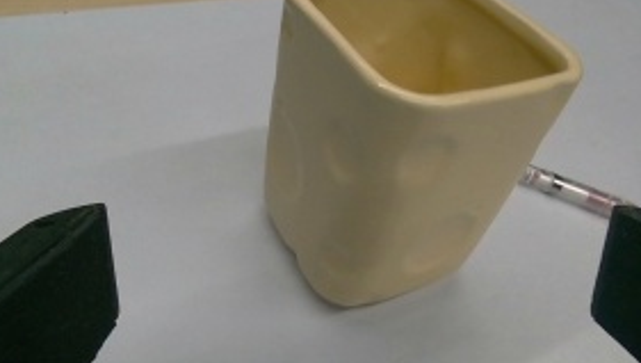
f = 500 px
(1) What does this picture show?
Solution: A cream-colored ceramic cup with a rounded, squarish rim sits on a pale surface between two dark gripper fingers, with a pen-like object behind it.
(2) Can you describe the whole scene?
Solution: A glossy cream-colored cup with shallow round dimples in its sides stands on a plain, pale surface. Behind it on the right lies a slim, partly clear object that looks like a pen. Dark gripper fingers reach in from the lower left and right edges.
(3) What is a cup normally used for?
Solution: Holding drinks
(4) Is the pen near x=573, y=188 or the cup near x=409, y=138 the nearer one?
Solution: Looks like the cup.
